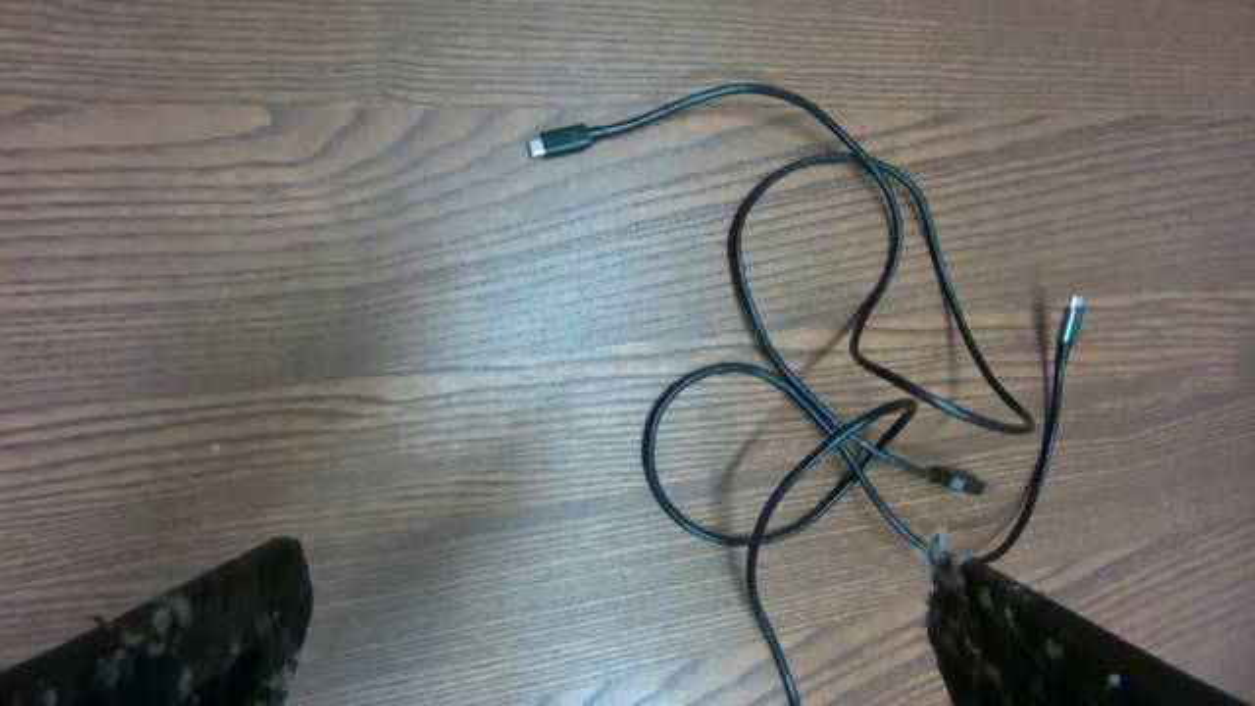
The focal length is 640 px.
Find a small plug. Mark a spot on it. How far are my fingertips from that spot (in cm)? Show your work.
Where the fingertips would meet: at (623, 579), depth ≈ 9.5 cm
Small plug: at (563, 140), depth ≈ 30.9 cm
Ahead = object depth − fingertip depth = 30.9 − 9.5 = 21.4 cm
Right of the fingertips ≈ -3.1 cm
Down from the fingertips ≈ -13.7 cm
Total distance = √(ahead² + right² + down²) = √(21.4² + (-3.1)² + (-13.7)²) = 25.6 cm
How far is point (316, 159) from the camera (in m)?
0.28
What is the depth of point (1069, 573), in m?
0.40
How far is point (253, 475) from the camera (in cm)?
27.3
